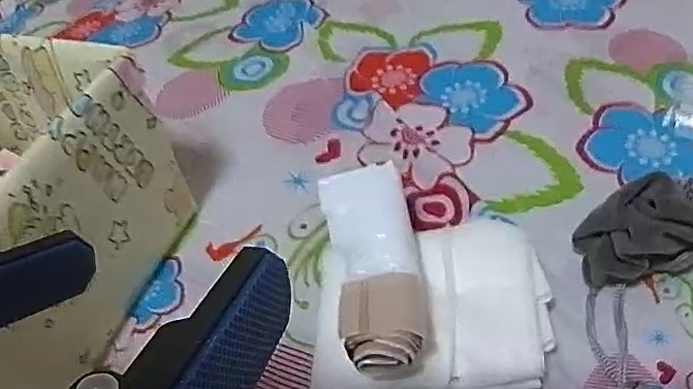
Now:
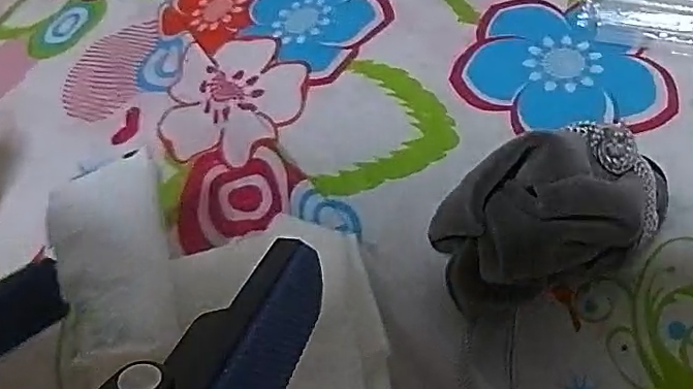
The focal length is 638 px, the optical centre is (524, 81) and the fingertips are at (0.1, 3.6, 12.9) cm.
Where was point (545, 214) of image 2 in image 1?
[659, 216]
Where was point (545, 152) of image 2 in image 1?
[660, 183]
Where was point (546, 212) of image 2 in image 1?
[660, 214]
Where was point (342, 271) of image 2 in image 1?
[525, 248]
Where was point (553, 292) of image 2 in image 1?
[643, 280]
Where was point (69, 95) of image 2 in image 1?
[269, 122]
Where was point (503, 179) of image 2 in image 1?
[633, 196]
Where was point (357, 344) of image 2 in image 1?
[532, 292]
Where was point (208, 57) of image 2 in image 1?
[394, 112]
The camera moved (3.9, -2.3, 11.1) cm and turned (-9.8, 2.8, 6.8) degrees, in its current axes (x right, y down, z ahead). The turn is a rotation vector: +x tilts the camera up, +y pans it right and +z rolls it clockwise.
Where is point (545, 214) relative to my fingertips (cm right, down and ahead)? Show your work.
Match in image 1: (659, 216)
Lens distortion: small
With the camera's turn undone = (659, 216) rotated by (9.8, -2.8, -6.8) degrees = (633, 90)
Disparity in y = 90 - 214 = -124 px
Pixels from centre = 90 - 81 = 9 px
Depth = (focal length · move down - pixels from centre · move ahead) / disparity = (638 · (-2.3) - 9 · 11.1) / (-124) = (-1467.4 - 99.9) / (-124) = -1567.3 / (-124) = 12.6 cm
Right of the camera = (x - centre x) · depth / focal length = (545 - 524) · 12.6 / 638 = 0.4 cm
Down from the camera = (y - centre y) · depth / focal length = (214 - 81) · 12.6 / 638 = 2.6 cm
Offset = (right, down, depth) - fingertips = (0.4, 2.6, 12.6) - (0.1, 3.6, 12.9) = (0.3, -1.0, -0.3) cm
Between the fingers? yes
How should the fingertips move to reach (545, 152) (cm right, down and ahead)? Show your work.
Match in image 1: (660, 183)
Lens distortion: small
With the camera's turn undone = (660, 183) rotated by (9.8, -2.8, -6.8) degrees = (631, 58)
Disparity in y = 58 - 152 = -94 px
Pixels from centre = 58 - 81 = -23 px
Depth = (focal length · move down - pixels from centre · move ahead) / disparity = (638 · (-2.3) - (-23) · 11.1) / (-94) = (-1467.4 - (-255.3)) / (-94) = -1212.1 / (-94) = 12.9 cm
Right of the camera = (x - centre x) · depth / focal length = (545 - 524) · 12.9 / 638 = 0.4 cm
Down from the camera = (y - centre y) · depth / focal length = (152 - 81) · 12.9 / 638 = 1.4 cm
Offset = (right, down, depth) - fingertips = (0.4, 1.4, 12.9) - (0.1, 3.6, 12.9) = (0.3, -2.2, 0.0) cm
Between the fingers? no
